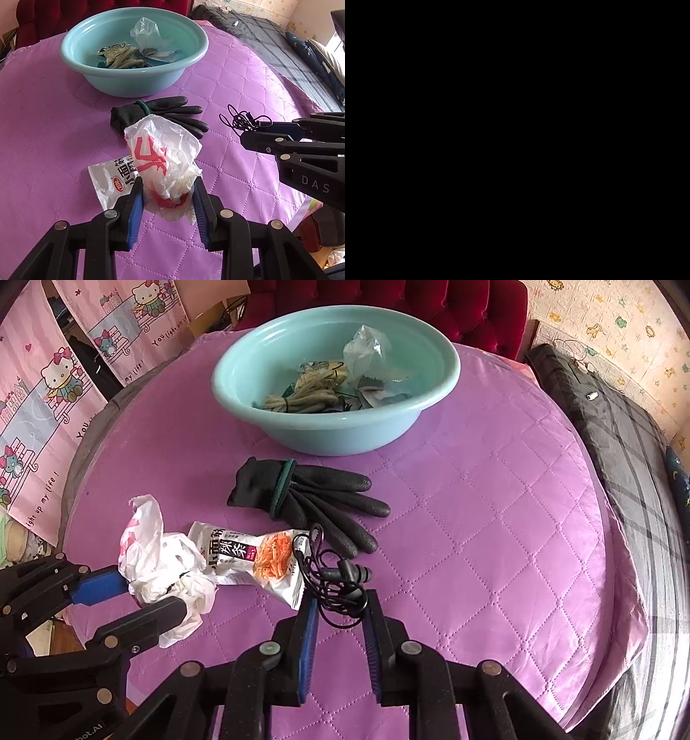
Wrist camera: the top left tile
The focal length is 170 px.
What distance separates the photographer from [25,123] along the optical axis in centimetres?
23.1

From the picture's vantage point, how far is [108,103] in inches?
11.19

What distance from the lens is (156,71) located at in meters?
0.201

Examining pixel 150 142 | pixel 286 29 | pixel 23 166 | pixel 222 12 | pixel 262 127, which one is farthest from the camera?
pixel 286 29

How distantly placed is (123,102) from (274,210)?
12.76 inches

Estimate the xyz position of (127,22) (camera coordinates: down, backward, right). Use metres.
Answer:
(-0.281, -0.325, -0.107)

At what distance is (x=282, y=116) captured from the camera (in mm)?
326

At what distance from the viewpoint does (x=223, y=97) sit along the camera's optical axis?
1.064ft

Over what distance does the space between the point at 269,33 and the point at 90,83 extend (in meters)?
1.689

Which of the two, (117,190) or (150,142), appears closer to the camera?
(150,142)

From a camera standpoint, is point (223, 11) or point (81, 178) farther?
point (223, 11)

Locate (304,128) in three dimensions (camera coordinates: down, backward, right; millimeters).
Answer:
(-10, -124, 124)

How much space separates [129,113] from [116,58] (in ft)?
0.499

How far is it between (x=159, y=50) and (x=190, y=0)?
4.168 feet

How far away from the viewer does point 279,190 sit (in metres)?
0.249

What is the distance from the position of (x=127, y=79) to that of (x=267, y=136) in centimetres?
19.1

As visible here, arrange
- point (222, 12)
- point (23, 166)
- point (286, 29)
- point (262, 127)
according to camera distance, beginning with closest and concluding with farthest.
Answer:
point (262, 127)
point (23, 166)
point (222, 12)
point (286, 29)

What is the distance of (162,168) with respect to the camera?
95mm

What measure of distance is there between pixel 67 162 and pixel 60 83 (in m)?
0.186

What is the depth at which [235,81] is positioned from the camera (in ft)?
1.162

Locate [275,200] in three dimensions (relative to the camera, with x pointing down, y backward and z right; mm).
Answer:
(104, -241, 177)

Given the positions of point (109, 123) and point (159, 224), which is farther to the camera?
point (109, 123)

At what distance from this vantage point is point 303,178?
0.073m
